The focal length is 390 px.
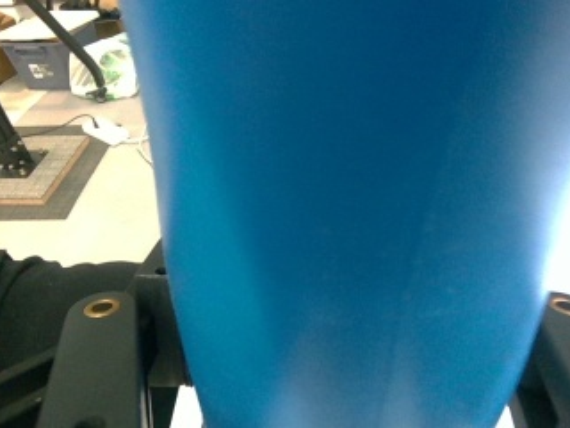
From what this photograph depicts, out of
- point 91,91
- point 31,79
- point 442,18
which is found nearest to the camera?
point 442,18

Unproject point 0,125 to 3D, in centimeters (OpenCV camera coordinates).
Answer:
(-105.7, -32.8, 140.3)

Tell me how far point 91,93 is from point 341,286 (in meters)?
2.261

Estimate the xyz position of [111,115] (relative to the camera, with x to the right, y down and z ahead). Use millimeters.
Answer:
(-830, -473, 1824)

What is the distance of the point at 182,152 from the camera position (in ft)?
0.157

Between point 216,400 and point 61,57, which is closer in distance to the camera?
point 216,400

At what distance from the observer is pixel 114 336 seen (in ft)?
0.222

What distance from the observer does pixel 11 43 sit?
77.67 inches

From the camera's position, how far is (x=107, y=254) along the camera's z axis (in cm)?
113.9

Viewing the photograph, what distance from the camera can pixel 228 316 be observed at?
58mm

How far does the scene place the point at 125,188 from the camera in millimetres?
1386

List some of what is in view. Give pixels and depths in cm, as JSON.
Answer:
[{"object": "blue wall", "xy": [344, 205], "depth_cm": 4.4}]

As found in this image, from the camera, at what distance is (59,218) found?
4.181 feet

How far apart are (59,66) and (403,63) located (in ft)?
8.021

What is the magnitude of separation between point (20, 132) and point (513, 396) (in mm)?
2100

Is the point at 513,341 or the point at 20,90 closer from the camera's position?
the point at 513,341

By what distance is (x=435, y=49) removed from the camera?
36mm

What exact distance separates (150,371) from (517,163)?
3.02 inches
